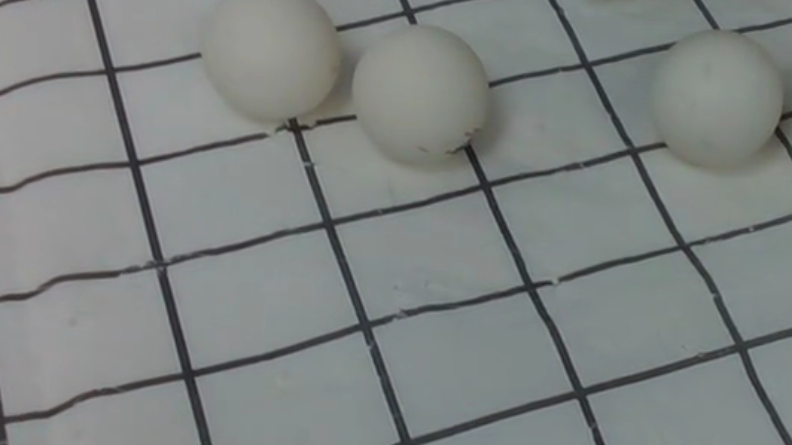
the plain ball located at (271,48) physical width:
4 cm
the plain ball located at (271,48) observed depth:
40 cm
